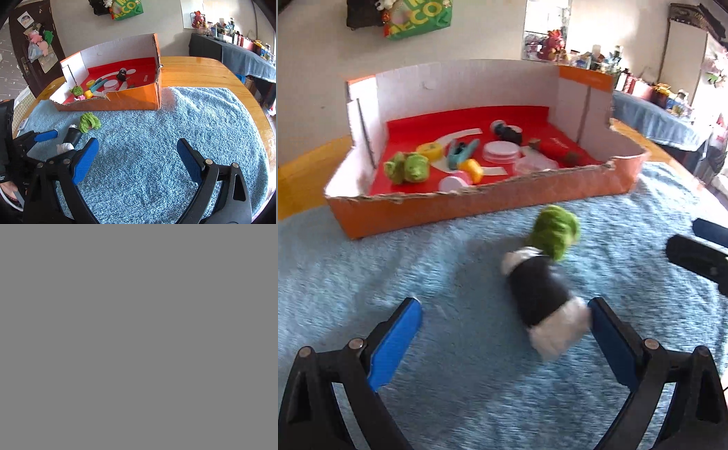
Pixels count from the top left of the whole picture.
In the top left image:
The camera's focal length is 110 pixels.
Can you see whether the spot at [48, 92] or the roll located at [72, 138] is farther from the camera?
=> The spot at [48, 92].
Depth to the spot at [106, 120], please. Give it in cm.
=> ~18.4cm.
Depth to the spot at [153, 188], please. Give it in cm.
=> ~9.6cm.
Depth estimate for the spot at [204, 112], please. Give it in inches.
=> ~6.2in.
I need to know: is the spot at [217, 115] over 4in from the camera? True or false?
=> True.
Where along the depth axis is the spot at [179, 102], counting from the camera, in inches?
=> ~7.0in.
